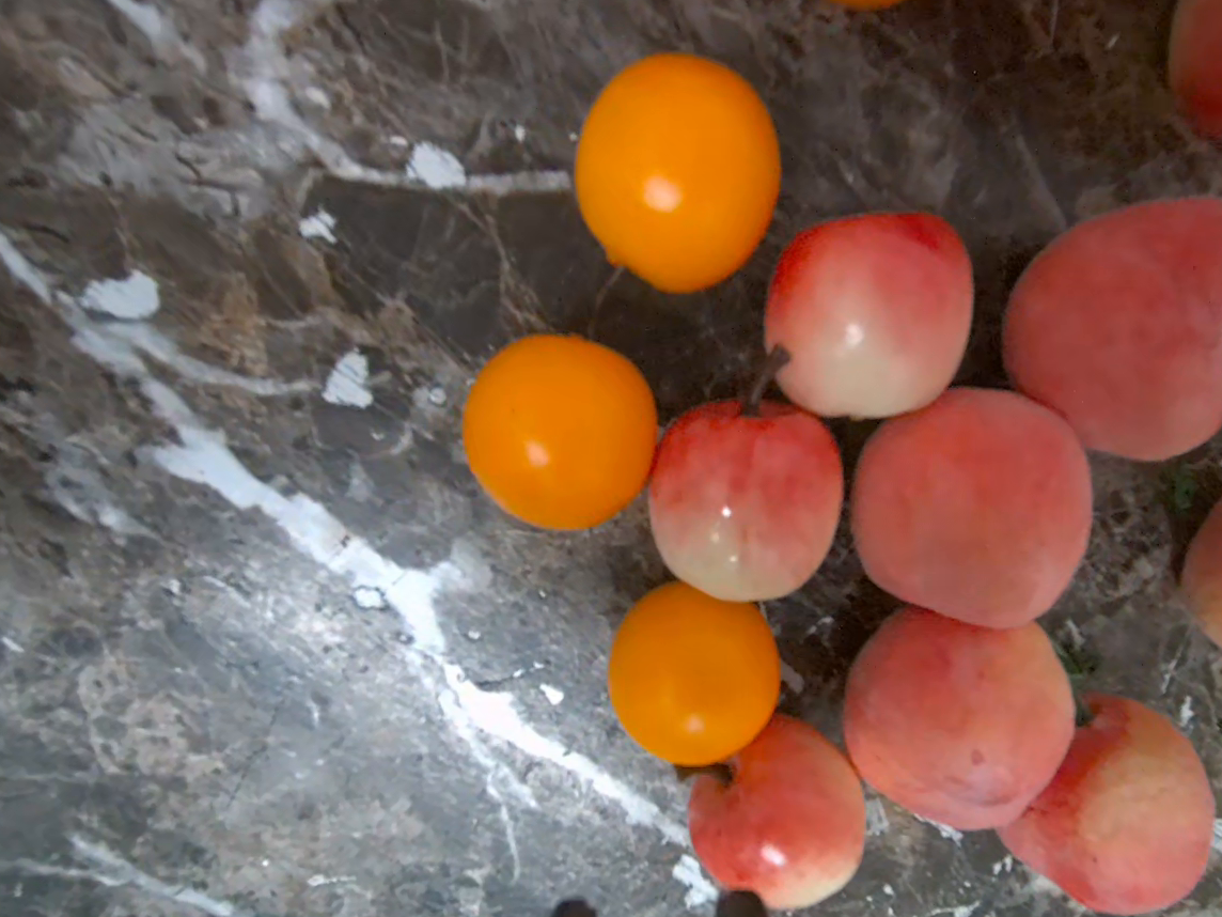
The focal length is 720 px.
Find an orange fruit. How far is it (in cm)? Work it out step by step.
Pixel: (676, 159)
Endpoints: (587, 116), (769, 223)
Span in the image = √((769 - 587)² + (223 - 116)²) = 211 px
True span ≈ 3.2 cm
Distance from the camera = focal length × true span / span in the image = 720 × 3.2 / 211 = 10.9 cm
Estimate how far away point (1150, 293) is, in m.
0.116
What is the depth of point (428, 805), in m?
0.158
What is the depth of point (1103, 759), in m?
0.143
